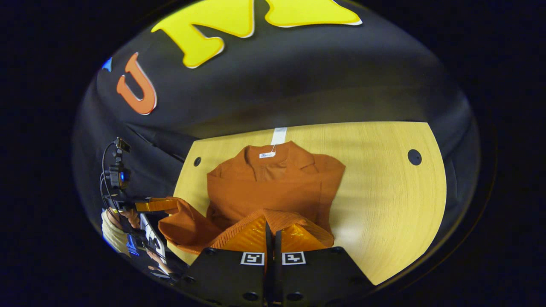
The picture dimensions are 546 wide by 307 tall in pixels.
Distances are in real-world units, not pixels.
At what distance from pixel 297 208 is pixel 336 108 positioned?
12.42 inches

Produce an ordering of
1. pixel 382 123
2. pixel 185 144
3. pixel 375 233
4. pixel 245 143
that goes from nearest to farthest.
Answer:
pixel 375 233
pixel 382 123
pixel 245 143
pixel 185 144

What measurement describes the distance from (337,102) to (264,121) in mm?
245

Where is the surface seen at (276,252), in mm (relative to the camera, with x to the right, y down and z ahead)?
(2, 72, 70)

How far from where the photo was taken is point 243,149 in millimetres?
469

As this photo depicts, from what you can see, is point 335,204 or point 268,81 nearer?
point 268,81

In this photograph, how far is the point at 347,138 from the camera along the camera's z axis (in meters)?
0.371

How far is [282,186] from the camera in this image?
36.2cm

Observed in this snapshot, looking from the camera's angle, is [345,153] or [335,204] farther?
[345,153]

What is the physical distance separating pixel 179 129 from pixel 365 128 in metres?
0.720

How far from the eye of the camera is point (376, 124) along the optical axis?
0.347m

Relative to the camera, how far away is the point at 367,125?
36.2 centimetres

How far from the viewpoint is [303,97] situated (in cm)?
29.4

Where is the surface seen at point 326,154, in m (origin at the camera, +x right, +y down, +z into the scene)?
(0.152, -0.006, 0.372)

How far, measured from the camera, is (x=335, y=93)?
0.862 feet

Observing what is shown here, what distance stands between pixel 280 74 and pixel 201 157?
563 mm

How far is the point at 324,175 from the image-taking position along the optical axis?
32.6 cm
